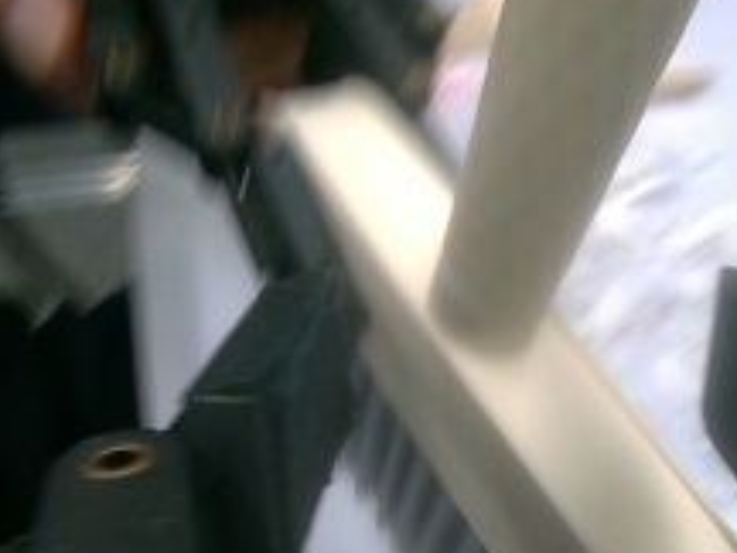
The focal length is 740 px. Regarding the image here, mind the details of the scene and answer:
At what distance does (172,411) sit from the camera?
28.2 centimetres

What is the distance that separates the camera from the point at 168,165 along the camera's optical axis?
0.384 meters

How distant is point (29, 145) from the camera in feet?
4.777

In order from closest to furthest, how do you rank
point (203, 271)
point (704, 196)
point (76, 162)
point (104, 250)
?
1. point (203, 271)
2. point (704, 196)
3. point (104, 250)
4. point (76, 162)

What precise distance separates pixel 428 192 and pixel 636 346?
0.191 meters

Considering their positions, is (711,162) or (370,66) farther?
(711,162)

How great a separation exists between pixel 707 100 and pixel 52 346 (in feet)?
1.246

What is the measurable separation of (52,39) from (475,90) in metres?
0.300

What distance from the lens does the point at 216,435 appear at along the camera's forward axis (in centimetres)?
7.2

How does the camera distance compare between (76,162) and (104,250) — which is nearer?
(104,250)

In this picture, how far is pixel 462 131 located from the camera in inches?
15.90

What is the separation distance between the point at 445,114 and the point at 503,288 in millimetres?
335

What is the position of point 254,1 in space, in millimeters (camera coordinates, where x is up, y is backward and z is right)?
(69, -195, -28)

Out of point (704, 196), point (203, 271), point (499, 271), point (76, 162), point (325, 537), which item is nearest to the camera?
point (499, 271)

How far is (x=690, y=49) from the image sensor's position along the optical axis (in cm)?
46.7

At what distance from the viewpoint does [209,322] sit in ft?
1.023

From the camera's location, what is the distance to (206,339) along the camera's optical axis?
305mm

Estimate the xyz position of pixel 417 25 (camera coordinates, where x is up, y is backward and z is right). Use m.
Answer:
(0.060, -0.179, 0.012)

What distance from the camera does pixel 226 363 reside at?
0.257 ft

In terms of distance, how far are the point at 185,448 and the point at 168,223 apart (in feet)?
0.963

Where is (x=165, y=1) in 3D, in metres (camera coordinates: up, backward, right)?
(0.058, -0.166, -0.042)

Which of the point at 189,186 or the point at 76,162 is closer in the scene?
the point at 189,186

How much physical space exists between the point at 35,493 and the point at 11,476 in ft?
0.042
